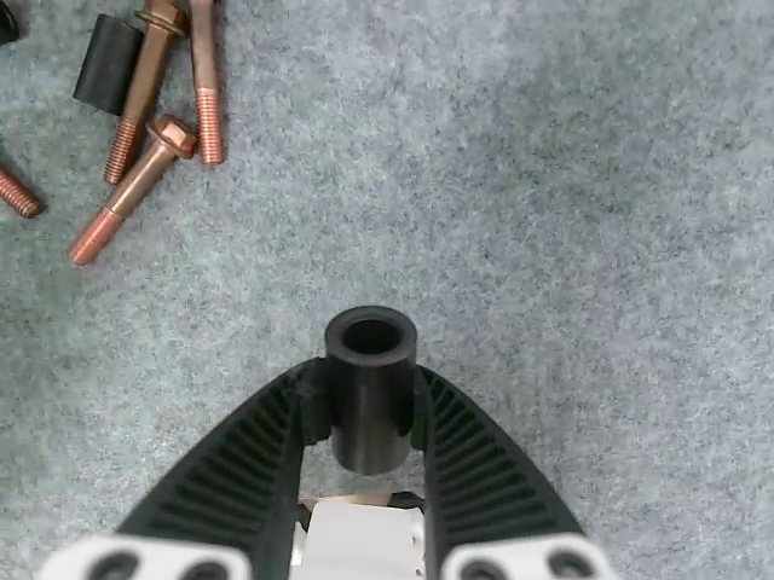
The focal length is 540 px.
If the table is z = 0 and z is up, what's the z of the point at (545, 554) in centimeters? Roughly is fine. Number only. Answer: 17
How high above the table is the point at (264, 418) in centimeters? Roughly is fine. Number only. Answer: 14
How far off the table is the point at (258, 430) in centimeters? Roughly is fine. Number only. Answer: 14
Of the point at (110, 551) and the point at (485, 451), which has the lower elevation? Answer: point at (485, 451)
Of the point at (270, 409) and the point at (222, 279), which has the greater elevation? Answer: point at (270, 409)
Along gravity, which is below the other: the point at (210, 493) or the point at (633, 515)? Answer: point at (633, 515)
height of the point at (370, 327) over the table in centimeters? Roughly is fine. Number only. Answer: 12
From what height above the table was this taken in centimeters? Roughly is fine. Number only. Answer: 24
